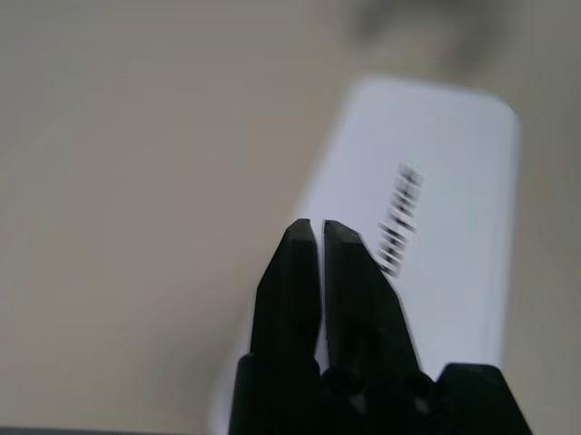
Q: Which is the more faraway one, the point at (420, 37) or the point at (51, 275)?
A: the point at (420, 37)
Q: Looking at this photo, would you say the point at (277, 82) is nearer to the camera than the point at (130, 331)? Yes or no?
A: no
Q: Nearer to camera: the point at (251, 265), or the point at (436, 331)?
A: the point at (436, 331)
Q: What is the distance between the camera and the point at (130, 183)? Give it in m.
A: approx. 0.22m
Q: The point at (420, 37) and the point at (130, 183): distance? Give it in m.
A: approx. 0.23m
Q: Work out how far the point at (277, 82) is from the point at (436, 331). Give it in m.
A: approx. 0.20m
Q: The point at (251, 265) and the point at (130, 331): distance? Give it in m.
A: approx. 0.06m
